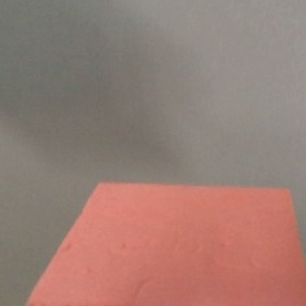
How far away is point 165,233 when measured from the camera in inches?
5.43

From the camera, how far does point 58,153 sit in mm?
300

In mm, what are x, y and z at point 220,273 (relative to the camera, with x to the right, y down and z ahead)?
(15, 27, 120)

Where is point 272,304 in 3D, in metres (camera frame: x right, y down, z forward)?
(0.025, 0.031, 0.109)

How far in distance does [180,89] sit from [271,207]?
0.141 m

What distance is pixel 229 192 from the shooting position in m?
0.160

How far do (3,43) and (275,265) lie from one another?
215 millimetres

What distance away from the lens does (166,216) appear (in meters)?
0.147

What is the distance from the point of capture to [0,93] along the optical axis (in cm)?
29.6

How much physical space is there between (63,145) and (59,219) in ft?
0.141

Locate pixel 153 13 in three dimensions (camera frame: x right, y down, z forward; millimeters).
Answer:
(0, -72, 272)

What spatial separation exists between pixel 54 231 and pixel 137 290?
20.5 centimetres

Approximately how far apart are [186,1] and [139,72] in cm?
4.3

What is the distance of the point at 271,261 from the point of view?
124 millimetres

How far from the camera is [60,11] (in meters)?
0.279

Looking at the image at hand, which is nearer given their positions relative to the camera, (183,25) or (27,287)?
(183,25)

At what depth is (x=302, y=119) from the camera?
27.4 cm

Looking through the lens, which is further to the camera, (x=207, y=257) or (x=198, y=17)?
(x=198, y=17)

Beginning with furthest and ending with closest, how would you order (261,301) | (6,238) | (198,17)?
(6,238) → (198,17) → (261,301)

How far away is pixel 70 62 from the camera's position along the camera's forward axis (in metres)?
0.285

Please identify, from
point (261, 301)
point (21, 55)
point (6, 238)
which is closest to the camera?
point (261, 301)

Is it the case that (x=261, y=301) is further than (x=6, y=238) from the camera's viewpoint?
No

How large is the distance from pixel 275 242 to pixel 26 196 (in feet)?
0.674
